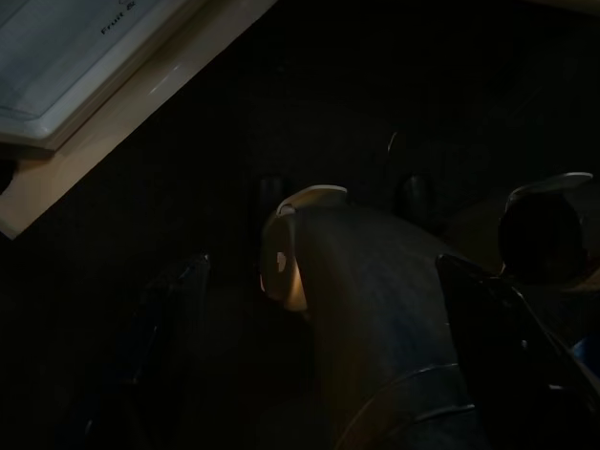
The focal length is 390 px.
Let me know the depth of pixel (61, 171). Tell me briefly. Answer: I'd say 56.7cm.
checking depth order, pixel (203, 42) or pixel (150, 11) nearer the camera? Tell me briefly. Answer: That's pixel (150, 11).
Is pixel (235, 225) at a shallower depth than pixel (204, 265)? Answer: No.
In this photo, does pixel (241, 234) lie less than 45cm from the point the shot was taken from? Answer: No.
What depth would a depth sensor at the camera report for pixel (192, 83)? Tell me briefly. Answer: The camera is 57.6cm from pixel (192, 83).
